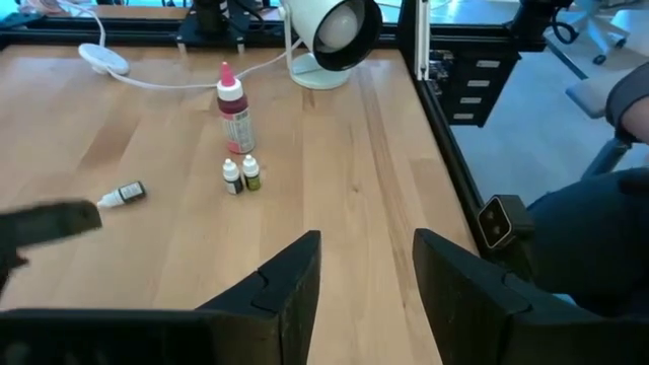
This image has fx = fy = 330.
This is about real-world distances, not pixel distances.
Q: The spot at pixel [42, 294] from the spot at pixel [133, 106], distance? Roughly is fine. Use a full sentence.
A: From the spot at pixel [42, 294] to the spot at pixel [133, 106] it is 293 millimeters.
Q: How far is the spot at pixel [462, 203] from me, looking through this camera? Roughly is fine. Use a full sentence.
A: The spot at pixel [462, 203] appears at a camera distance of 406 millimeters.
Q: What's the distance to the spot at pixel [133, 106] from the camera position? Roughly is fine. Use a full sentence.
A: From the lens, the spot at pixel [133, 106] is about 495 millimeters away.
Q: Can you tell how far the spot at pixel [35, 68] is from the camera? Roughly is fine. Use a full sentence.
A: From the lens, the spot at pixel [35, 68] is about 547 millimeters away.
